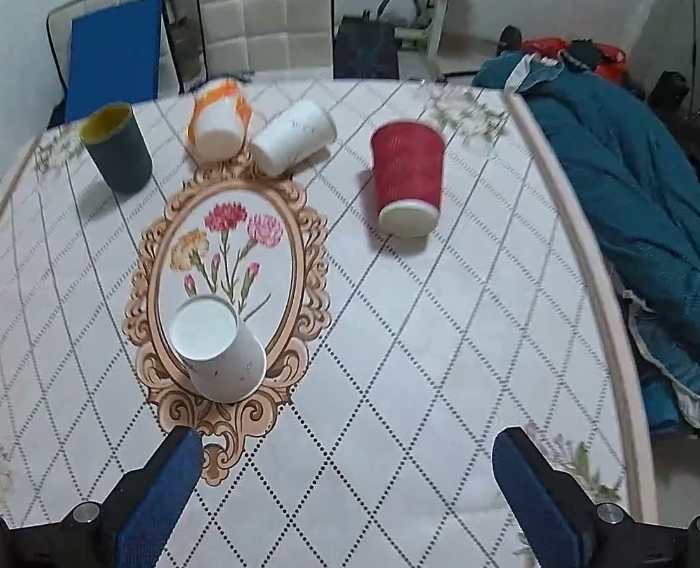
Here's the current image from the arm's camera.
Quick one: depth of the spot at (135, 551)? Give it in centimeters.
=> It's roughly 6.4 cm from the lens.
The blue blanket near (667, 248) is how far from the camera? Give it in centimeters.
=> The blue blanket near (667, 248) sits about 84.6 cm away.
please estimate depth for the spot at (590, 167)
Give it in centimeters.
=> Around 107.2 cm.
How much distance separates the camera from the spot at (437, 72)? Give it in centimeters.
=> I'd estimate 184.7 cm.
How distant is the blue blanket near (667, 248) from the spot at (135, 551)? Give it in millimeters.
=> Best guess: 1248 mm.
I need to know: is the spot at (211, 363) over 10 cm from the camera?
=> yes
